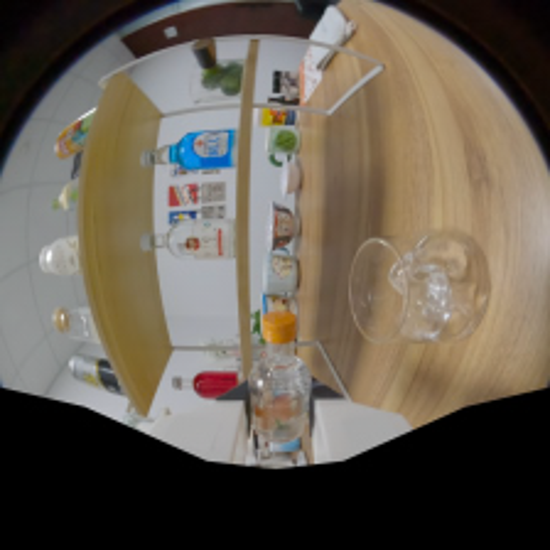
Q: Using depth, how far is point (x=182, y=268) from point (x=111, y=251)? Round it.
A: 1.94 m
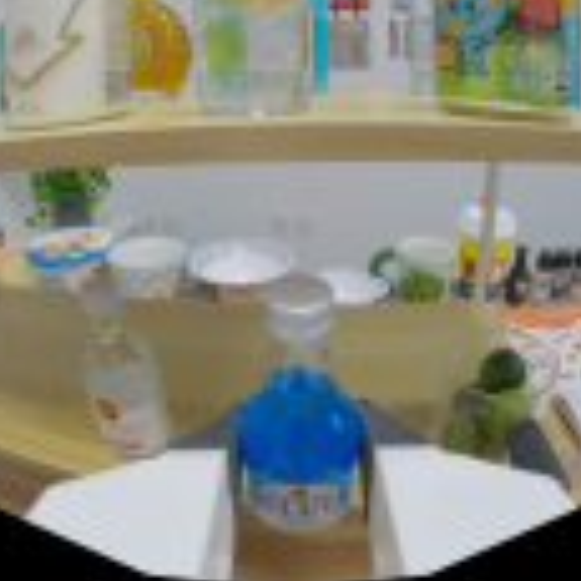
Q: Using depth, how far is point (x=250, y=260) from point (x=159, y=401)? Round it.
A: 0.43 m
